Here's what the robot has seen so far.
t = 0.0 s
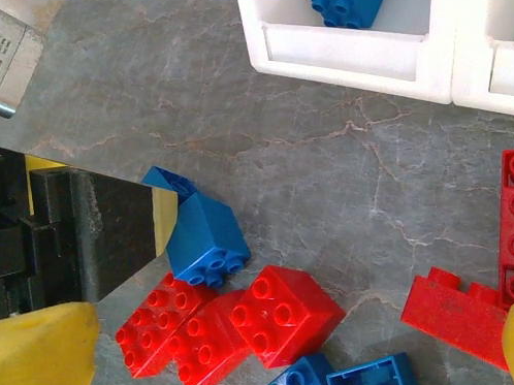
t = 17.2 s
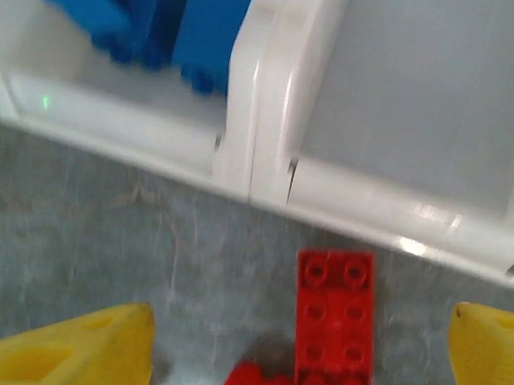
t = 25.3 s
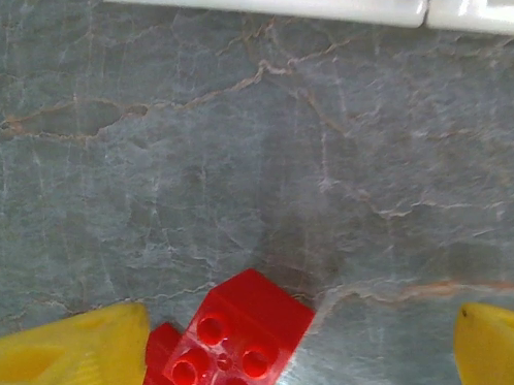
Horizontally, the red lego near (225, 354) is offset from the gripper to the left.
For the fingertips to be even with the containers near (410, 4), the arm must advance 0.061 m.
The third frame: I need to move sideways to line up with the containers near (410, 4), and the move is 0.032 m right.
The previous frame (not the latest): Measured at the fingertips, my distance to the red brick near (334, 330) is 0.079 m.
